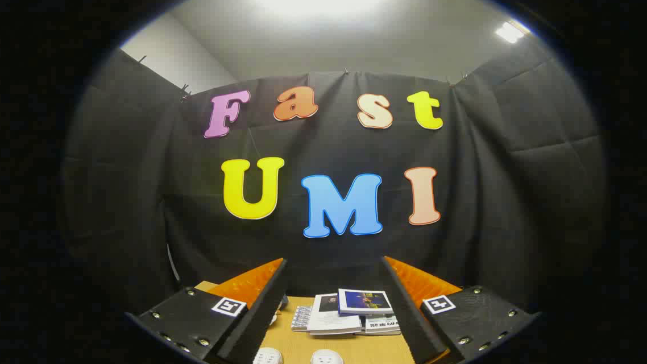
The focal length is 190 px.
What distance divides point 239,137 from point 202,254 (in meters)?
0.803

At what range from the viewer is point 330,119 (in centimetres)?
91.6

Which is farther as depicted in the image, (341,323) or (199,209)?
(199,209)

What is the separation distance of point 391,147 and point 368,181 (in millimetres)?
239

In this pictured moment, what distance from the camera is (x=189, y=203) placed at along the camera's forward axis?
35.38 inches

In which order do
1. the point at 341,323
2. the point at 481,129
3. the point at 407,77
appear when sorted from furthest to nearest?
the point at 407,77, the point at 481,129, the point at 341,323

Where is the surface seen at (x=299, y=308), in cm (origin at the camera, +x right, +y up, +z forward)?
(-10.9, -60.6, 60.7)

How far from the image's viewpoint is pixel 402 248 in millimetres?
777

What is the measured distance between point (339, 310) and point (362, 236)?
0.396m

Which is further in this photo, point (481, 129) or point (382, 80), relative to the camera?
point (382, 80)

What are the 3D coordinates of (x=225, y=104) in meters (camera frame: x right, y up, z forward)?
(-0.654, 0.591, 1.012)

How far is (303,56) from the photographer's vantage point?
197.7 cm

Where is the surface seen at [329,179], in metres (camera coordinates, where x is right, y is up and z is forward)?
(0.027, 0.014, 0.849)

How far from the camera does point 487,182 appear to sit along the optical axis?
26.64 inches

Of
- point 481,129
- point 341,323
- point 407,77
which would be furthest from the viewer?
point 407,77

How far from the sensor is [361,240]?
0.797 m

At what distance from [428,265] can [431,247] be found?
0.394 feet

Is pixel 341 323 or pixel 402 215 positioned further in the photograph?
pixel 402 215

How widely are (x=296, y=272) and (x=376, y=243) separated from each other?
0.417 m

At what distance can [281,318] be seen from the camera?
524 millimetres

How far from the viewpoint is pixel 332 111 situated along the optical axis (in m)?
0.925

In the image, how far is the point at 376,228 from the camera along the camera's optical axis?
2.608 ft

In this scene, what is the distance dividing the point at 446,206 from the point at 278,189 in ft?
2.796
